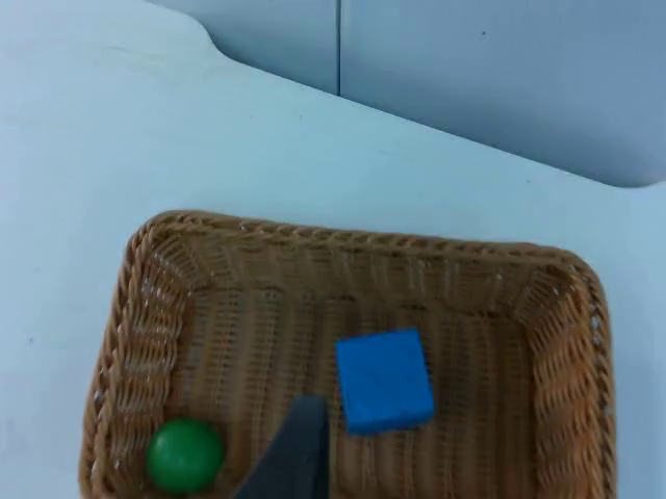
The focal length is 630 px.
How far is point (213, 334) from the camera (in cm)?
44.1
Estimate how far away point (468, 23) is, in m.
0.44
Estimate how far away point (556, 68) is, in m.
0.45
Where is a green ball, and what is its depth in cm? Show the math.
Pixel: (185, 452)
Edge pixels: (147, 456), (223, 456)
Size in the image = 223 - 147 = 76 px
Real size ~ 4.4 cm
Depth = focal length * real size / size in the image = 630 * 4.4 / 76 = 36.5 cm
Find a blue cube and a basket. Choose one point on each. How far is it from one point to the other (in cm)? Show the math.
Blue cube: pixel (385, 387), depth ~ 36.1 cm
Basket: pixel (232, 309), depth ~ 44.8 cm
Difference across the image ~ 10.8 cm
Depth difference = 44.8 - 36.1 = 8.7 cm
Total distance = sqrt(difference across the image**2 + depth difference**2) = sqrt(10.8**2 + 8.7**2) = 13.9 cm
